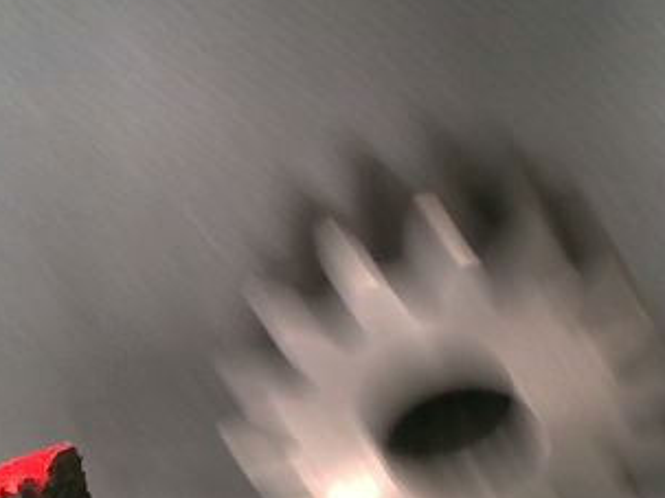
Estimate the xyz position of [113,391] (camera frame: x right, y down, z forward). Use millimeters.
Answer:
(-27, 18, 108)

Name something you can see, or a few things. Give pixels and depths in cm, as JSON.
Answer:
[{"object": "smaller gear", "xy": [442, 400], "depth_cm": 8.2}]

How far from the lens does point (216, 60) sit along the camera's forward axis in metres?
0.087

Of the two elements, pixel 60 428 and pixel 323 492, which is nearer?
pixel 323 492

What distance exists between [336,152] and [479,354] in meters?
0.029

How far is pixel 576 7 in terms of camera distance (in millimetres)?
84

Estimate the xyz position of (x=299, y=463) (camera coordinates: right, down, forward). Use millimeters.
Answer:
(-3, 20, 79)

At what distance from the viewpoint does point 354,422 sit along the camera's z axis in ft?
0.253

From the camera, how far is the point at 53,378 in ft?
0.350

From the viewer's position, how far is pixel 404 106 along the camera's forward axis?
8.9cm

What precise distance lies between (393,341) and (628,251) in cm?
3.8

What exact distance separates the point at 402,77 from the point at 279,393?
0.034 metres

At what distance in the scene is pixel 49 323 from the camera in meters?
0.103

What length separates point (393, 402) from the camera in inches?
3.06

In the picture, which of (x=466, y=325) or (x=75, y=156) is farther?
(x=75, y=156)

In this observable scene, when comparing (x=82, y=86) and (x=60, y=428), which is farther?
(x=60, y=428)

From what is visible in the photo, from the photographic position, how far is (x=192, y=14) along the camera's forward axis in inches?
3.36
